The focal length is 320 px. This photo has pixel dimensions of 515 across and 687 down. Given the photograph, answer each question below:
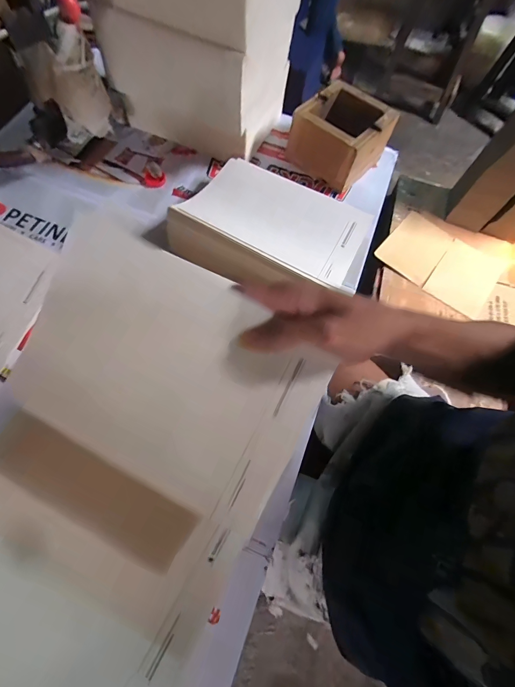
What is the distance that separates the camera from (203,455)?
0.811ft

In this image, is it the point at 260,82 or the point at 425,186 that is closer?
the point at 260,82

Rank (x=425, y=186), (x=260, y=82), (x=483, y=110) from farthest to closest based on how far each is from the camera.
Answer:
(x=483, y=110)
(x=425, y=186)
(x=260, y=82)

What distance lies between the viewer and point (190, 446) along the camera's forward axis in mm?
247

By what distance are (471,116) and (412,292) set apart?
1515mm

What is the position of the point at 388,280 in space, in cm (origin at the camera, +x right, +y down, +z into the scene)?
(50.0, -24.3, 122.7)

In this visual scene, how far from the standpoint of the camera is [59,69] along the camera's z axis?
1.279 ft

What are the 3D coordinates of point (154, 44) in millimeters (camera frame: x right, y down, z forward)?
(-131, -378, 395)

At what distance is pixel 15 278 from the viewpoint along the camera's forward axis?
381 mm

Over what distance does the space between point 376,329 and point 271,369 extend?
0.278 feet

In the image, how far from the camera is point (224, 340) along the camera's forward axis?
0.843 ft

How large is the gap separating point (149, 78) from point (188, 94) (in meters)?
0.062

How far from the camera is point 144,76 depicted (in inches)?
17.42

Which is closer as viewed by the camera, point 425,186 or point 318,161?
point 318,161

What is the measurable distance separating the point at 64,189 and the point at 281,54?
0.395 meters

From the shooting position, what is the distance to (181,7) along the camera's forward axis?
0.337 m

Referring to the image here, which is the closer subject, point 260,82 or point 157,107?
point 157,107

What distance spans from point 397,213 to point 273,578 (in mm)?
1442

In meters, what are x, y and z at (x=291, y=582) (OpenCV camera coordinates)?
(0.046, 0.322, 0.445)

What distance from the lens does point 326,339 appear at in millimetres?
228

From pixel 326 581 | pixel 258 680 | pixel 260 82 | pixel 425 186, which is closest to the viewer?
pixel 326 581

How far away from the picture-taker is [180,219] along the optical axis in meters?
0.394

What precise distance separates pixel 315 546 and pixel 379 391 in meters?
0.233
